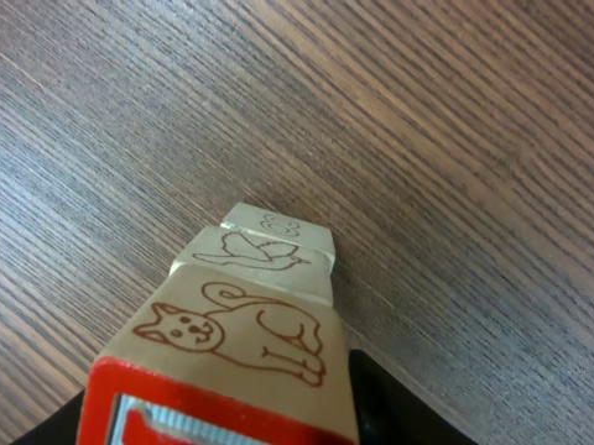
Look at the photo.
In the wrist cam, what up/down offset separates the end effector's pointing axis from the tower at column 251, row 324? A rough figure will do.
Up by 30 mm.
